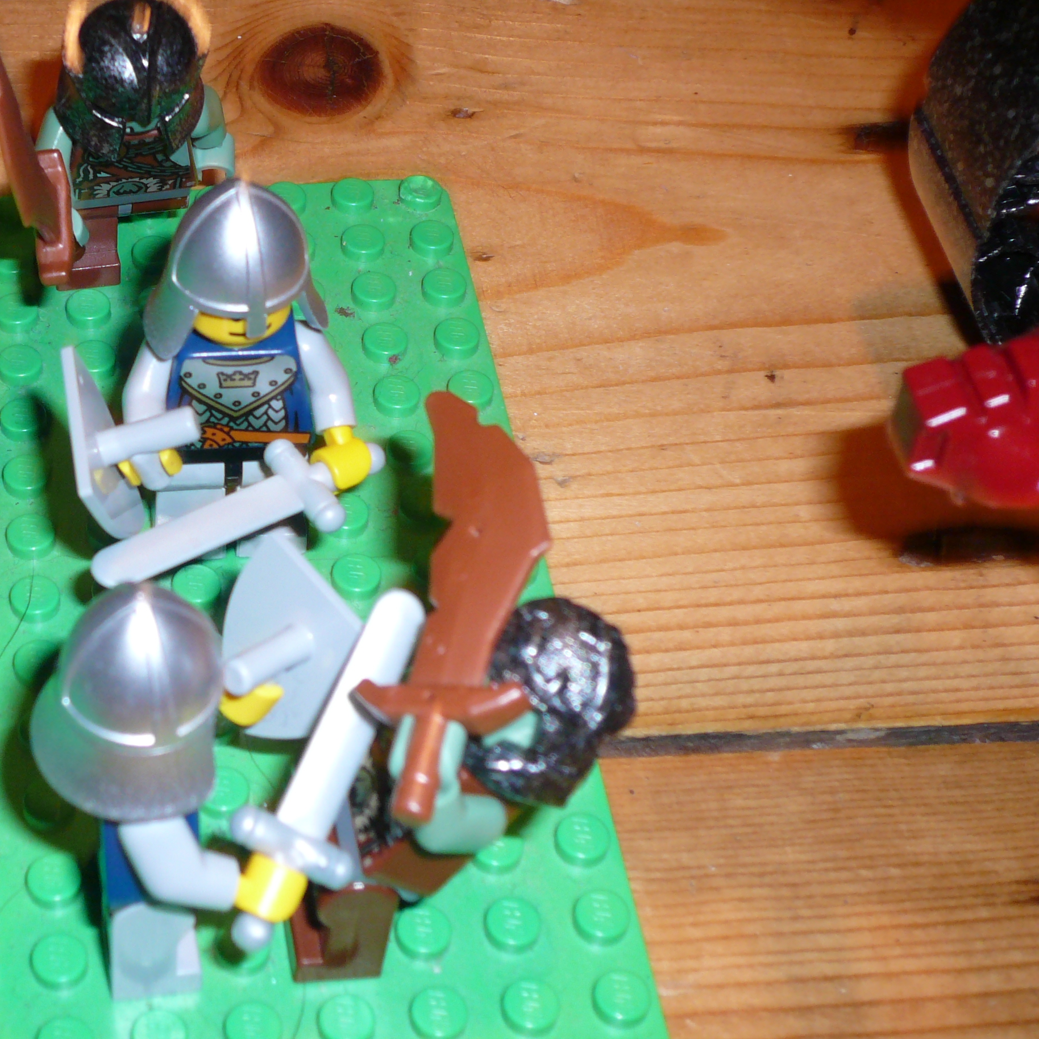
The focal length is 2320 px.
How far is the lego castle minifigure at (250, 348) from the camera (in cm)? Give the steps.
Opposite edges: (225, 179), (223, 492)
Real span ≈ 3.0 cm
Span in pixels = √((225 - 223)² + (492 - 179)²) = 313 px
Distance from the camera = focal length × real span / span in pixels = 2320 × 3.0 / 313 = 22.2 cm
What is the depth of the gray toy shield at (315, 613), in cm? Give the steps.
Opposite edges: (278, 527), (278, 740)
Real span ≈ 1.9 cm
Span in pixels = 740 - 527 = 213 px
Distance from the camera = focal length × real span / span in pixels = 2320 × 1.9 / 213 = 20.7 cm
